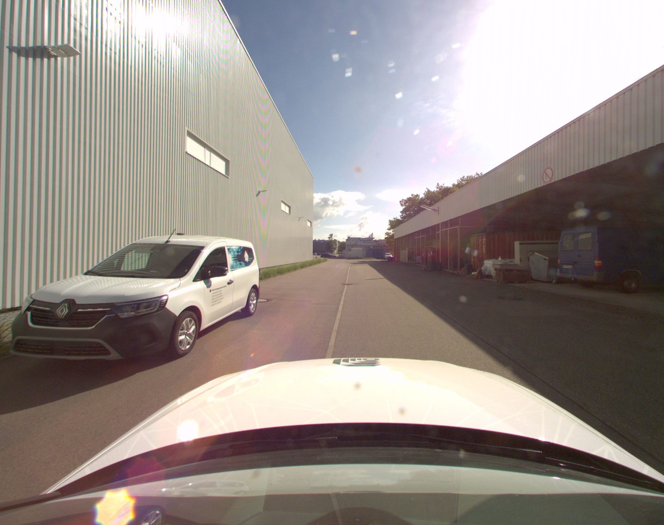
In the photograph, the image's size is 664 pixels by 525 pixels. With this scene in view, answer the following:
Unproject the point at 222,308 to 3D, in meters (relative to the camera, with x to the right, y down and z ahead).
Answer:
(-1.97, 0.82, 5.38)

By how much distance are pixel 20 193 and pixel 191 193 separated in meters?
6.56

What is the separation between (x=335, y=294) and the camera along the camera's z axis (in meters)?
10.8

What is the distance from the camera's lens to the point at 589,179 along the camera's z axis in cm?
1360

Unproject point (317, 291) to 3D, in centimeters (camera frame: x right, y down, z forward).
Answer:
(-55, 114, 1155)

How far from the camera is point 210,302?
488cm

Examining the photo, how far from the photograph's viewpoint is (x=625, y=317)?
5.85 metres

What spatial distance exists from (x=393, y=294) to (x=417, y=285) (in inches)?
125

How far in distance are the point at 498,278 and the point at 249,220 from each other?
15.7m

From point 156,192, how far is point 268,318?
24.1 ft

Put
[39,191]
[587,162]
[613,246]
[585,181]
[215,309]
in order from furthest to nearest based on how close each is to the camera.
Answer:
[585,181], [613,246], [587,162], [39,191], [215,309]

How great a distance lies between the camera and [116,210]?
906 centimetres

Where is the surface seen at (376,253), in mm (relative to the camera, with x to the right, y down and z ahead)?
(12473, -2631, 77740)

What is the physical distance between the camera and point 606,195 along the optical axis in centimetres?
1594

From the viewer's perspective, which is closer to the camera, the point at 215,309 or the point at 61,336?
the point at 61,336

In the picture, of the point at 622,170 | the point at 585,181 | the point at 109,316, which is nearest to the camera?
the point at 109,316

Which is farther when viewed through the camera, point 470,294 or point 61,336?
point 470,294

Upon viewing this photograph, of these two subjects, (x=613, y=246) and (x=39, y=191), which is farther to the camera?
(x=613, y=246)

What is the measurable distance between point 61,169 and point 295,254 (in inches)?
1120

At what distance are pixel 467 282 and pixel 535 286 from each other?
3.07 m

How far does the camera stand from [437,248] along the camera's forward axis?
28.2 metres

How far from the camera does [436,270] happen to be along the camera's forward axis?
22.4 metres

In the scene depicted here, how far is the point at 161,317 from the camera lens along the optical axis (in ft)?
12.8
